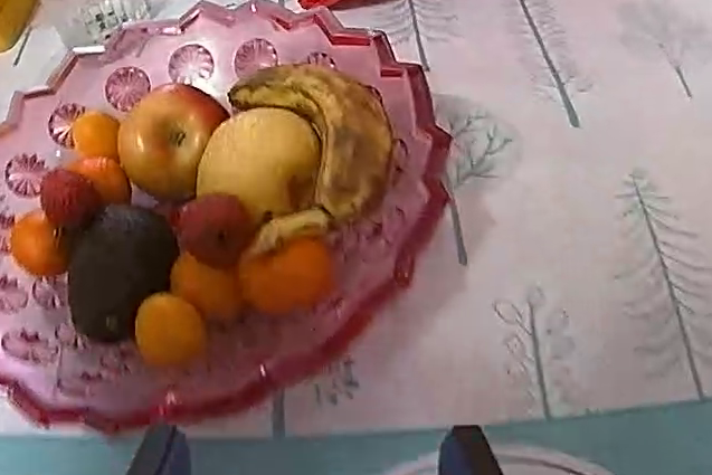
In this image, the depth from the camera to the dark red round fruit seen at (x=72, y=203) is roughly 33.1 centimetres.
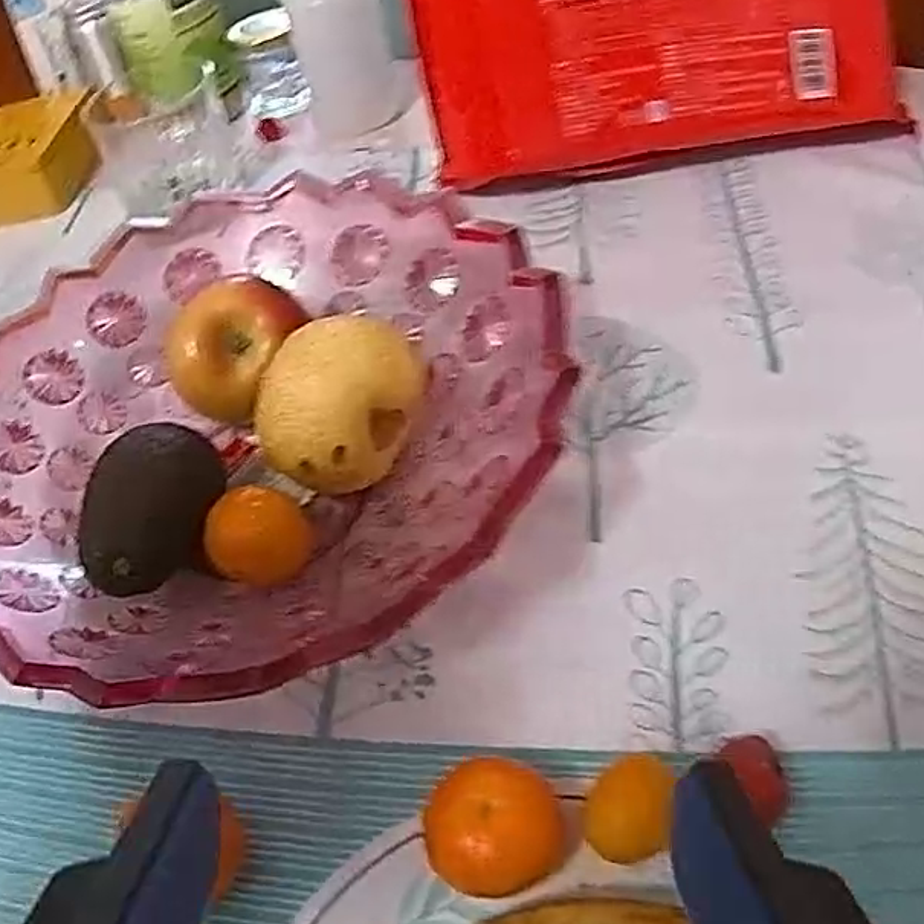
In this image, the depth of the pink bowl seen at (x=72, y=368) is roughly 41.7 centimetres.
